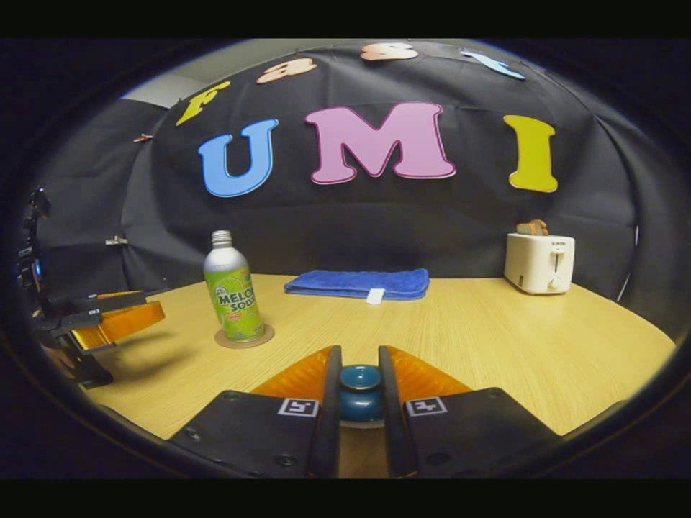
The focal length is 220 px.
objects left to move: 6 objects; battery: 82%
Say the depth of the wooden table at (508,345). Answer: Roughly 20.1 cm.
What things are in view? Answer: A melon soda bottle on a coaster, a folded blue towel, a white toaster, a teal dish-like object between the gripper fingers, and colorful letters on a black backdrop.
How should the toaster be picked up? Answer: Make sure it is unplugged and cool, then grip it firmly by both sides and keep it upright.
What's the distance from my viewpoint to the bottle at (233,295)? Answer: It's roughly 25.3 cm from the lens.
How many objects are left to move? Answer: 6 objects
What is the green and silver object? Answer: A melon soda bottle
